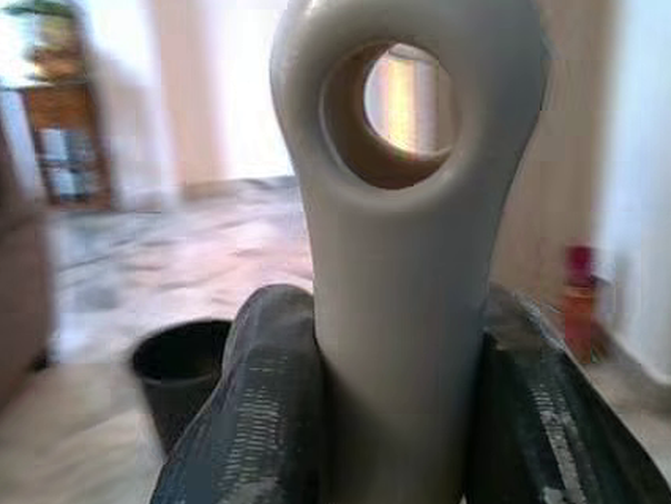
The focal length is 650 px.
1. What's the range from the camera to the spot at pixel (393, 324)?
It's roughly 2.8 in from the lens.
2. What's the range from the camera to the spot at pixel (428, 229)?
It's roughly 2.6 in from the lens.
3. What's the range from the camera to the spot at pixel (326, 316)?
It's roughly 2.9 in from the lens.
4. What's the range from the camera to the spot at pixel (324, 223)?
It's roughly 2.8 in from the lens.
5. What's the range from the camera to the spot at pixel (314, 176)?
It's roughly 2.7 in from the lens.
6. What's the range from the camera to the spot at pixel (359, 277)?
It's roughly 2.7 in from the lens.
